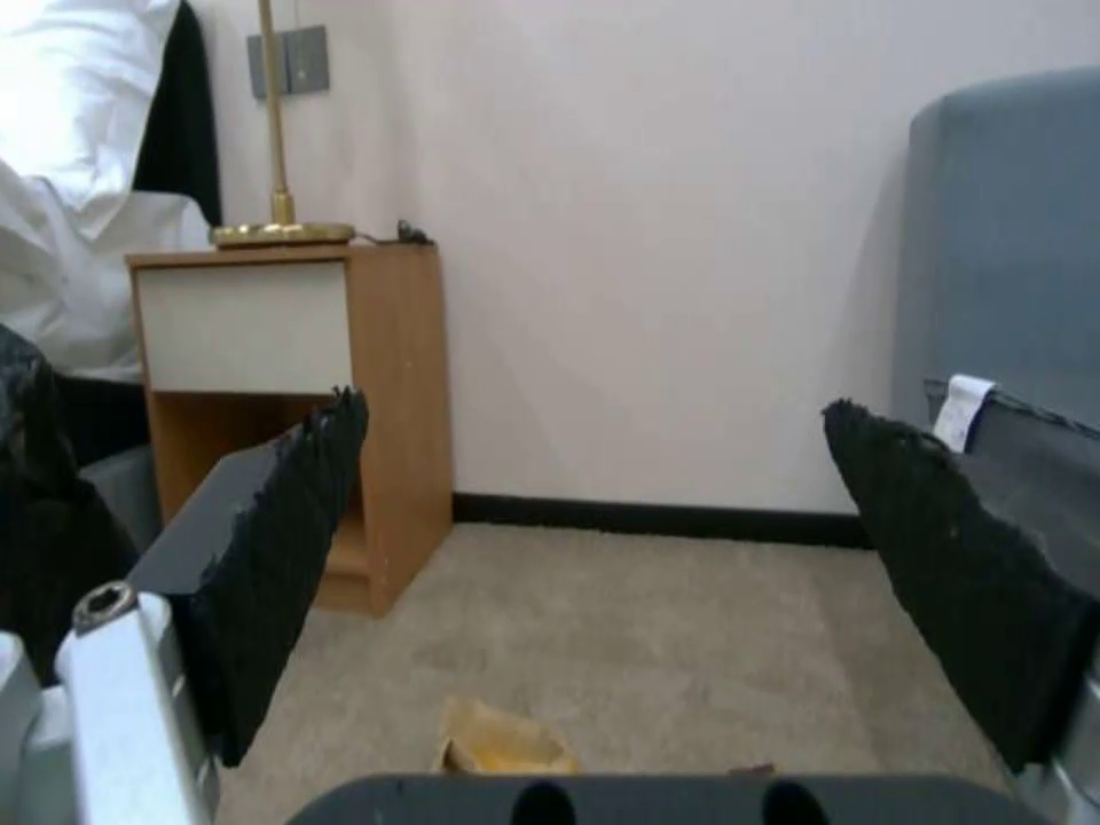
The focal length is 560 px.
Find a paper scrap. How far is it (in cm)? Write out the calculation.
Location: (500, 739)
Opposite edges: (441, 734), (563, 742)
Span in pixels = √((563 - 441)² + (742 - 734)²) = 122 px
Real span ≈ 13.7 cm
Distance = focal length · real span / span in pixels = 560 · 13.7 / 122 = 62.9 cm
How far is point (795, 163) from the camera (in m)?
0.954
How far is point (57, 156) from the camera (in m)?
0.890
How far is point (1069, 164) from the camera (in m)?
0.734
